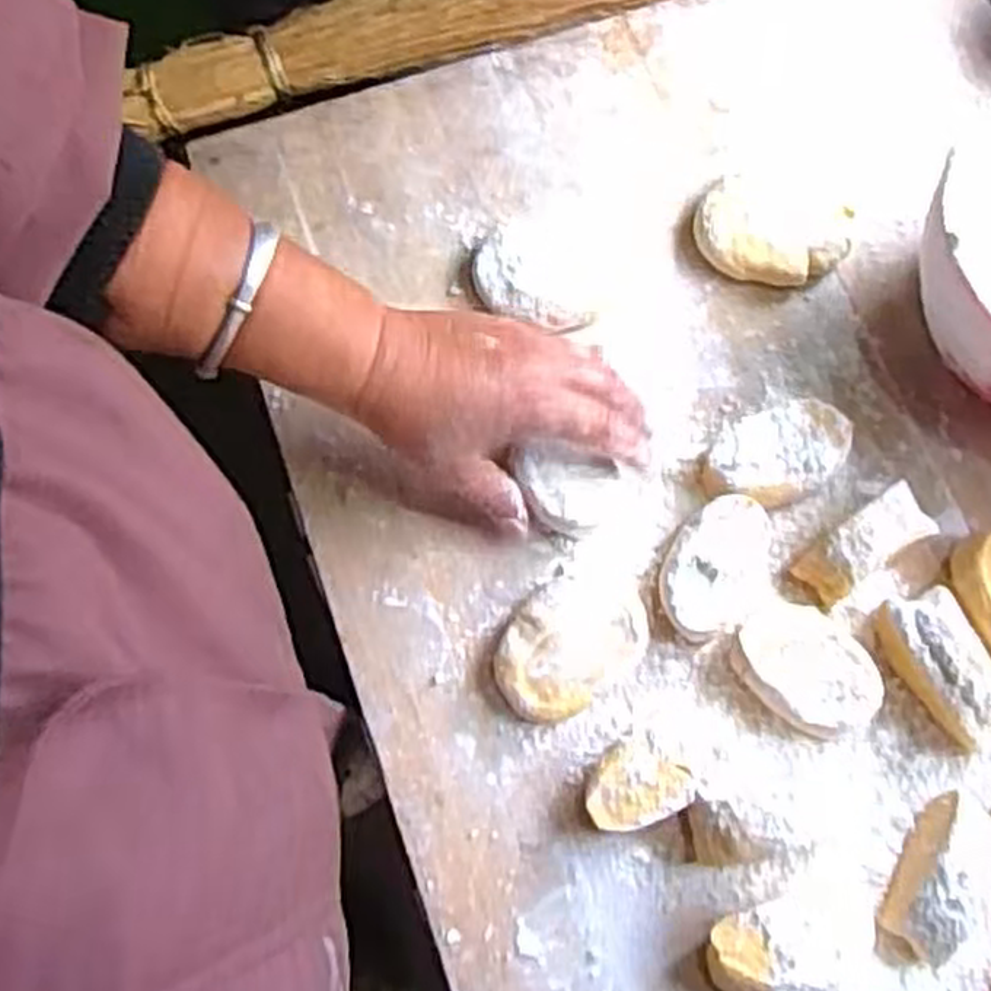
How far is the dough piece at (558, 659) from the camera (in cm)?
46.6
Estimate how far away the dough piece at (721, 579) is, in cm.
47.4
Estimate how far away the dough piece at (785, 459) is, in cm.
49.0
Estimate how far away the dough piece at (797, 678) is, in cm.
46.2
